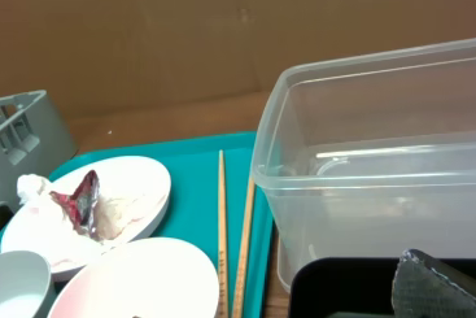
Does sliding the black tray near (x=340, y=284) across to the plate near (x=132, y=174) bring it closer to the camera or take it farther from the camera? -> Farther.
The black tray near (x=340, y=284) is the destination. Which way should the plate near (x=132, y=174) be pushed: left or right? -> Right.
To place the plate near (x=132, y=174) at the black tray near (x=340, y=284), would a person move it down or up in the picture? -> Down.
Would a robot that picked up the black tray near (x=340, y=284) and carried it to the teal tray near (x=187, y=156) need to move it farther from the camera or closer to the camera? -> Farther.
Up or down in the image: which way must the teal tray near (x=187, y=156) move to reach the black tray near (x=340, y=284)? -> Down.
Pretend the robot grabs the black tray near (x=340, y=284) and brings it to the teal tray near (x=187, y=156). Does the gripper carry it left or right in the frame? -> Left.
